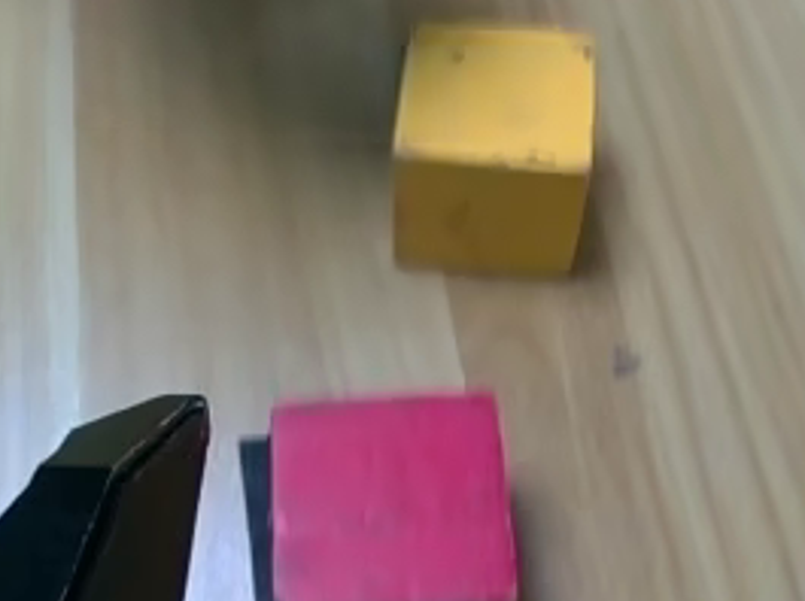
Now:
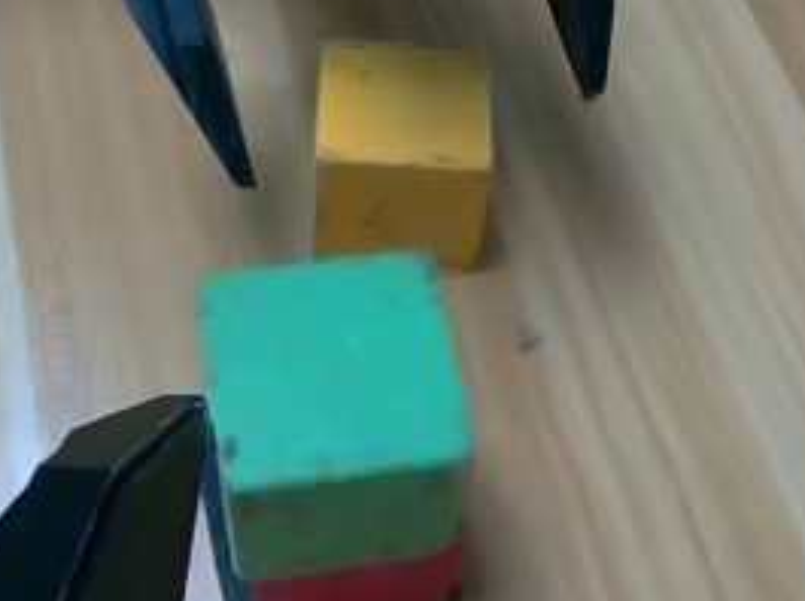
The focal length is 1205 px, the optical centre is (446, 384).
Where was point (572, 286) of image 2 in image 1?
[679, 302]
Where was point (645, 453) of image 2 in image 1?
[747, 500]
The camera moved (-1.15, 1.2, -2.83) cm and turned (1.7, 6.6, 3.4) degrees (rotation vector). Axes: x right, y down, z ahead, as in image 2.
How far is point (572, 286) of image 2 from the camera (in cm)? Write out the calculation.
Match in image 1: (679, 302)
Lens distortion: small
With the camera's turn undone = (679, 302) rotated by (-1.7, -6.6, -3.4) degrees = (533, 329)
Parallax in y = 329 - 286 = 43 px
Pixels from centre = 329 - 384 = -55 px
Depth = (focal length * move down - pixels from centre * move ahead) / parallax = (1205 * 1.2 - (-55) * (-2.83)) / 43 = (1446 - 155.65) / 43 = 1290.35 / 43 = 30.0 cm
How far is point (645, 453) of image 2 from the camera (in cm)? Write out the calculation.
Match in image 1: (747, 500)
Lens distortion: small
With the camera's turn undone = (747, 500) rotated by (-1.7, -6.6, -3.4) degrees = (611, 520)
Parallax in y = 520 - 453 = 67 px
Pixels from centre = 520 - 384 = 136 px
Depth = (focal length * move down - pixels from centre * move ahead) / parallax = (1205 * 1.2 - 136 * (-2.83)) / 67 = (1446 - (-384.88)) / 67 = 1830.88 / 67 = 27.3 cm
